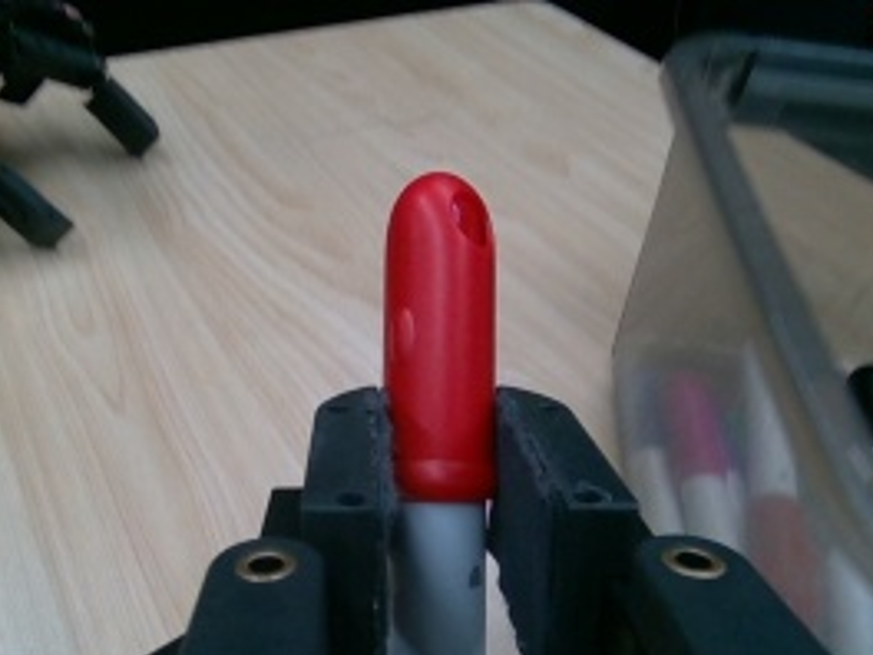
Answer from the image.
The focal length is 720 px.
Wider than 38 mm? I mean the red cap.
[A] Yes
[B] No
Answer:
B
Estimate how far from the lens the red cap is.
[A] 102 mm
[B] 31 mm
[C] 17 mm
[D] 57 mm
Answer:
A
